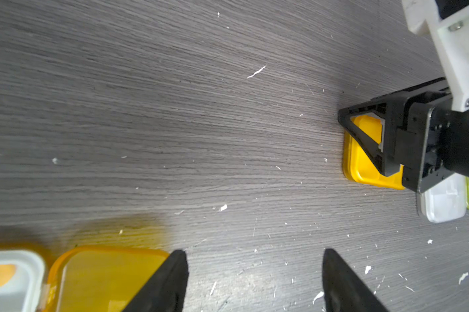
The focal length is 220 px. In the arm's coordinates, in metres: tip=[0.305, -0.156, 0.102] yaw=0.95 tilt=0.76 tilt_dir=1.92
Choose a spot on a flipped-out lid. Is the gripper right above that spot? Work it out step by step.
Flipped-out lid: pixel (104, 283)
Spot straight below the gripper: (195, 223)
Gap right in the picture: about -0.057 m
Gap up in the picture: about -0.026 m
Picture right, in the arm's axes = (cos(yaw), sin(yaw)) = (cos(0.95), sin(0.95)) = (0.582, 0.813)
Picture up, in the arm's axes = (-sin(yaw), cos(yaw)) = (-0.813, 0.582)
Move = gap right * picture right + gap up * picture up = -0.057 * (0.582, 0.813) + (-0.026) * (-0.813, 0.582) = (-0.012, -0.061) m
Goal = tip + move = (0.305, -0.156) + (-0.012, -0.061) = (0.293, -0.217) m
Length of the move = sqrt((-0.012)^2 + (-0.061)^2) = 0.062 m
Lined up (within 0.02 m)? 0.062 >= 0.02, so no
